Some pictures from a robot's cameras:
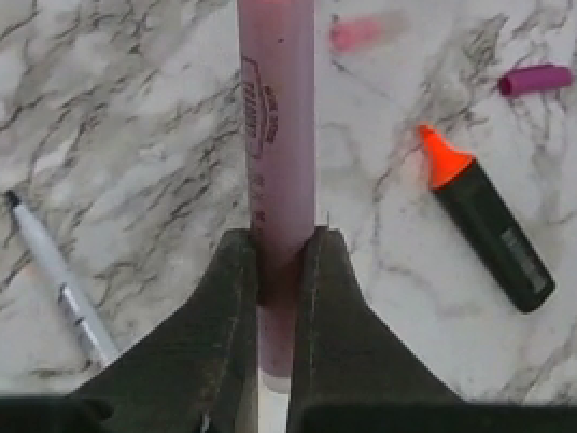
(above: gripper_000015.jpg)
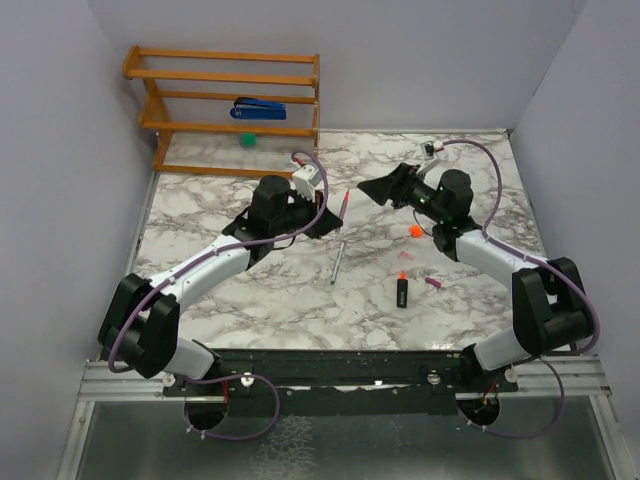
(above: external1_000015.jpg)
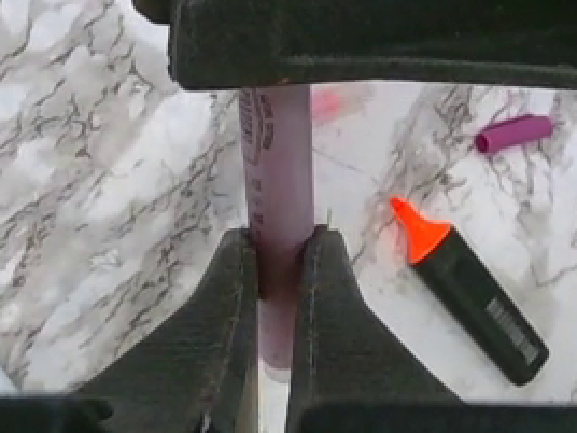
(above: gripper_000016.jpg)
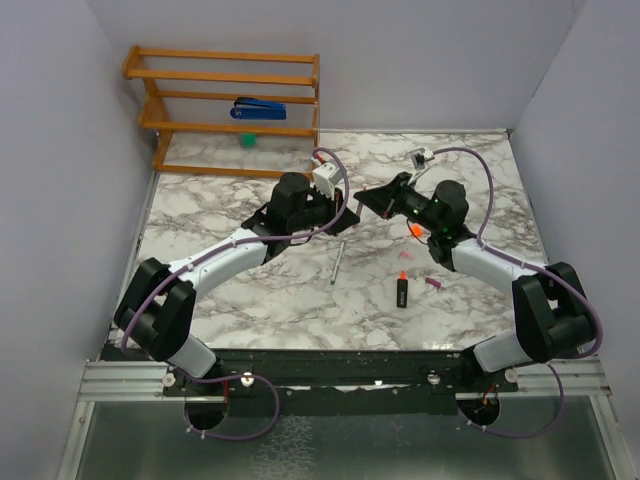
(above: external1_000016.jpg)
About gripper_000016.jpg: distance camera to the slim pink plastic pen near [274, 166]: 5.0 in
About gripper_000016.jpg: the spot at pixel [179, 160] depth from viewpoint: 13.5 in
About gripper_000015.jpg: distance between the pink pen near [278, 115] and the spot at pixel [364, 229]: 9.8 in
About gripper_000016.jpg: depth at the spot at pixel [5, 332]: 11.9 in
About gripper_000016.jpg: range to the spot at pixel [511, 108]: 16.4 in
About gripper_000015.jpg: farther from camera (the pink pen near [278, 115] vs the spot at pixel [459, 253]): the spot at pixel [459, 253]
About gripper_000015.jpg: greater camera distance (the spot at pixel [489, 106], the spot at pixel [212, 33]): the spot at pixel [489, 106]
